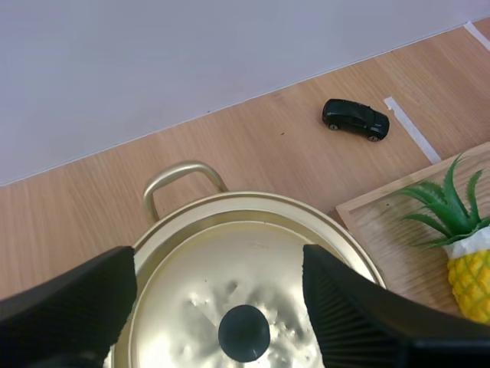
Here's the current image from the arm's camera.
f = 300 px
Operator: If the yellow pineapple and the round black knob swapped places, which one would move rightward in the picture, the round black knob or the yellow pineapple?
Robot: The round black knob.
Operator: In a horizontally mirrored copy of this shot, the yellow pineapple sits on which side of the gold lid, left or right?
Robot: Left.
Operator: If a radar at the camera scanned the scene, which of the white tape strip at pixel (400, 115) or the gold lid would give the longer echo delay?
Robot: The white tape strip.
Operator: If you read the photo like a line of English text, does the white tape strip come before or after the middle?
Robot: After.
Operator: If the image is read out row by row starting from the top, is the yellow pineapple reached before the white tape strip?
Robot: No.
Operator: Seen by the camera, which item is not farther left, the white tape strip or the round black knob?
Robot: The white tape strip.
